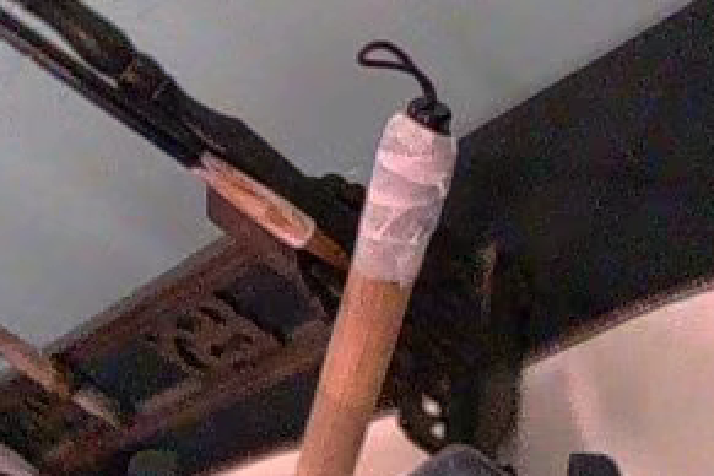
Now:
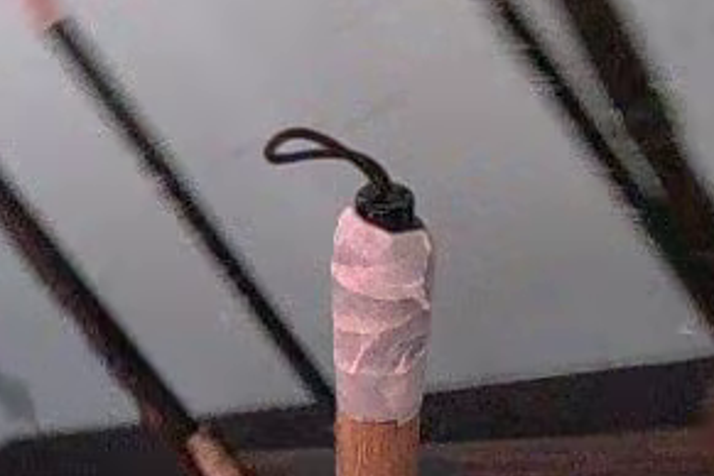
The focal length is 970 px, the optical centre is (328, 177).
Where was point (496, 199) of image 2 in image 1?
hidden
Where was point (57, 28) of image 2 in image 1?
out of view
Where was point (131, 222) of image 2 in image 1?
out of view
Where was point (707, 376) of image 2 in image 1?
hidden
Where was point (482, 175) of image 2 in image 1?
hidden
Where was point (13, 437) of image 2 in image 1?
out of view
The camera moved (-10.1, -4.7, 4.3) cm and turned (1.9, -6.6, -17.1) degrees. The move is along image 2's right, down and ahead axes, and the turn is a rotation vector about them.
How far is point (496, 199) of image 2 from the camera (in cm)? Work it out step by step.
Match in image 1: hidden, so can't triangulate
Depth ≈ 46.0 cm
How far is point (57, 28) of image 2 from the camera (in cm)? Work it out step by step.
Match in image 1: out of view, so can't triangulate
Depth ≈ 27.4 cm
